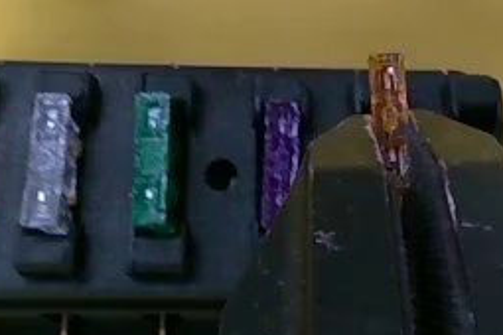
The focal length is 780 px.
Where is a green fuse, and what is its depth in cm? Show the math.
Pixel: (156, 148)
Endpoints: (156, 93), (156, 235)
Apparent size = 235 - 93 = 142 px
Actual size: about 2.2 cm
Distance from the camera = focal length * actual size / apparent size = 780 * 2.2 / 142 = 12.1 cm
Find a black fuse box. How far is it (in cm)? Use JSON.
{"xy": [109, 292], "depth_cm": 11.4}
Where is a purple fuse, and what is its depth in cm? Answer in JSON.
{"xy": [279, 142], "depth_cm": 12.3}
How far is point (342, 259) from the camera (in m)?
0.07
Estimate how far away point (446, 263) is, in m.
0.07
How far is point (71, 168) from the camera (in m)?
0.12
